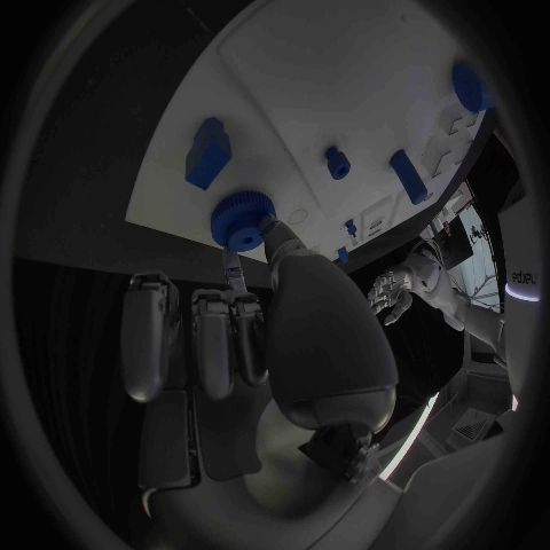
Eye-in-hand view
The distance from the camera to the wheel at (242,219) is one hundred fourteen millimetres.
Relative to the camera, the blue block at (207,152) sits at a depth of fifty-one millimetres.
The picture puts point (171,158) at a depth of sixty-six millimetres.
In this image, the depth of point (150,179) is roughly seventy millimetres.
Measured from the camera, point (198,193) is ninety-five millimetres away.
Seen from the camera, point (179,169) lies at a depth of seventy-four millimetres.
